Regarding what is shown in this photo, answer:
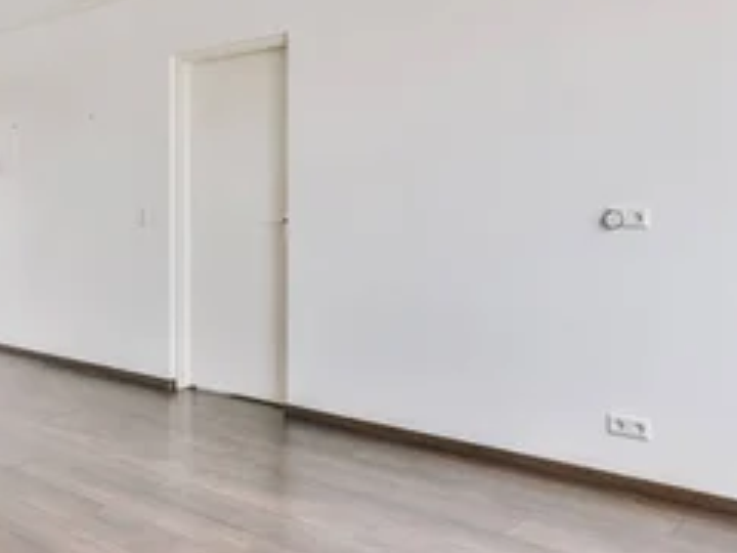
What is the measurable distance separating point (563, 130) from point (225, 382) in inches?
99.9

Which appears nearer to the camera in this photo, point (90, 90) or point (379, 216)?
point (379, 216)

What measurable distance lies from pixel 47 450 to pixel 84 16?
3251 millimetres

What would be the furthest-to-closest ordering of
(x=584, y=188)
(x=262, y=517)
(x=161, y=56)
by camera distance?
(x=161, y=56) > (x=584, y=188) > (x=262, y=517)

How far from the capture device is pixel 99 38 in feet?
18.5

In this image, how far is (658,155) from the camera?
3.67 meters

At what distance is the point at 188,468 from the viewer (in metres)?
3.80

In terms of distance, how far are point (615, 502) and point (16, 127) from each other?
4.84 meters

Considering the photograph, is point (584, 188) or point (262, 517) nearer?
point (262, 517)

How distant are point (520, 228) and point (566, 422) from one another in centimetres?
84

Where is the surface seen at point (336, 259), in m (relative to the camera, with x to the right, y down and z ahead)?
(-0.20, -0.09, 4.58)

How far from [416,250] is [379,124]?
65 cm

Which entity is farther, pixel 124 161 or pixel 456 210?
pixel 124 161

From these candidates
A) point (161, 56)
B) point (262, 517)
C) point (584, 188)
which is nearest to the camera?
point (262, 517)

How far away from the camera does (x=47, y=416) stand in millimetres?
4556

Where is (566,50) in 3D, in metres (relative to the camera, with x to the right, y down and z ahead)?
(0.79, -0.95, 3.83)

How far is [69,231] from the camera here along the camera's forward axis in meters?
5.91

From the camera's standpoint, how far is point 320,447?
14.0 ft

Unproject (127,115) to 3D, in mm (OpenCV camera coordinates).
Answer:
(-1595, -1063, 5482)

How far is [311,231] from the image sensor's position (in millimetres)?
4670

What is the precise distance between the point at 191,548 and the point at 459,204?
203cm

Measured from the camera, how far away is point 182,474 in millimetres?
3706

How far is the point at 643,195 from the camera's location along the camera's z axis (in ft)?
12.2
